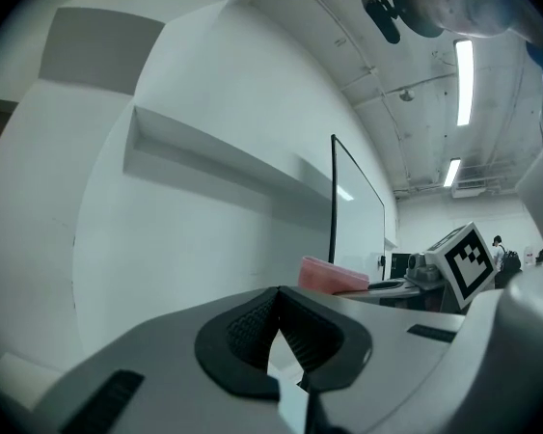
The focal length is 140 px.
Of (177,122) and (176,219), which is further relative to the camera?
(176,219)

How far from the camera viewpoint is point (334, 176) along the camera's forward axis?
1.803ft

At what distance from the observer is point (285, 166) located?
0.576m

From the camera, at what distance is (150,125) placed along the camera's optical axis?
0.328 m

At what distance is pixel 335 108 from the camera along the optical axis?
109.3 cm

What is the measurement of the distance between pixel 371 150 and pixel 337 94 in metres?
1.158

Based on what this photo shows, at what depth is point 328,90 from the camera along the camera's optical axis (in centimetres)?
108.4

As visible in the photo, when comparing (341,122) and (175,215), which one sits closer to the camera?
(175,215)

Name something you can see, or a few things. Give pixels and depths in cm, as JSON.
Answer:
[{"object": "cloth", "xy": [331, 274], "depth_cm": 17.2}]

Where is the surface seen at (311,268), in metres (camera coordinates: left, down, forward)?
(-0.053, 0.070, 0.187)

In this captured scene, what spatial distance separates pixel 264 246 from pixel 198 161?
462 millimetres

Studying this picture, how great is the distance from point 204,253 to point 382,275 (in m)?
1.542

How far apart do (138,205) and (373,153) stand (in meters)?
2.837

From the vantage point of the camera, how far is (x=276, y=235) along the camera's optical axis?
72.6 centimetres

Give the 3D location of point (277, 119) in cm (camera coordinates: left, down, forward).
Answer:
(-2.5, -43.1, 57.2)

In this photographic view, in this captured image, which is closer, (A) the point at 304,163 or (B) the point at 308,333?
(B) the point at 308,333

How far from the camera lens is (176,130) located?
14.17 inches

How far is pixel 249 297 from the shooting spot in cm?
8.8
